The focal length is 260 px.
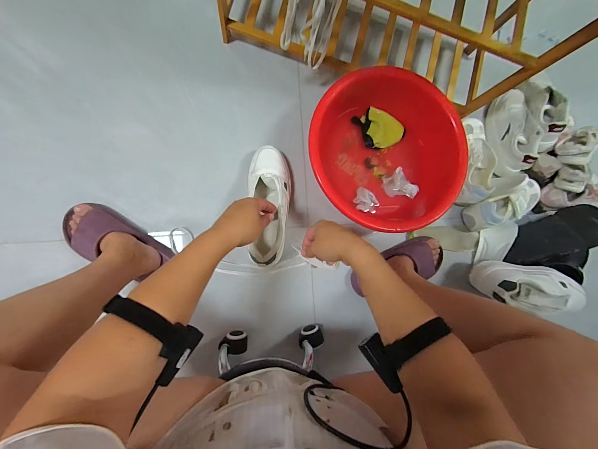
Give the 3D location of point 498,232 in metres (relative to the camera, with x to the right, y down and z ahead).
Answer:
(0.562, 0.023, 0.740)

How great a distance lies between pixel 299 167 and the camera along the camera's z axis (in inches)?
27.94

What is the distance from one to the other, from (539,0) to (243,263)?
123.5 cm

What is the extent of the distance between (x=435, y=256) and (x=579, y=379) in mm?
405

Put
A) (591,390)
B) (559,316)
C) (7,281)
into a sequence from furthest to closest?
(559,316) → (7,281) → (591,390)

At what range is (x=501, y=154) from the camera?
29.41 inches

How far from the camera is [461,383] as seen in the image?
26.4cm

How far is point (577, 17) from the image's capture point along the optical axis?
2.523ft

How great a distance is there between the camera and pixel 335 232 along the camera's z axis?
0.39 metres

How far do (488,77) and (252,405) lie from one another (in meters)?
1.03

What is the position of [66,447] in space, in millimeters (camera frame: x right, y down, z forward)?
(-158, 152, 179)

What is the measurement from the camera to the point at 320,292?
68.5cm

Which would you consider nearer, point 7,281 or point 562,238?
point 7,281

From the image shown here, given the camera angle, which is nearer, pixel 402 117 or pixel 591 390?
pixel 591 390

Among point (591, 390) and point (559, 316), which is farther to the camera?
point (559, 316)

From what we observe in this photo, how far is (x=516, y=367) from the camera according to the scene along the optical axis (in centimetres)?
35.2

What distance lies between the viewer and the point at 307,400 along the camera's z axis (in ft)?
1.06

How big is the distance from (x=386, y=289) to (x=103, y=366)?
29.9 centimetres

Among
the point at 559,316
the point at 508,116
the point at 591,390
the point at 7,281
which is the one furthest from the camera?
the point at 508,116

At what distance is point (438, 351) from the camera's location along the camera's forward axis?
0.29 m

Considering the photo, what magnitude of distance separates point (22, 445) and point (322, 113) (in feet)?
2.06

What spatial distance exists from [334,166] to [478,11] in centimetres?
43.2

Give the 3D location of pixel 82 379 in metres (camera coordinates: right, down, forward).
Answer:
(-0.181, 0.129, 0.219)
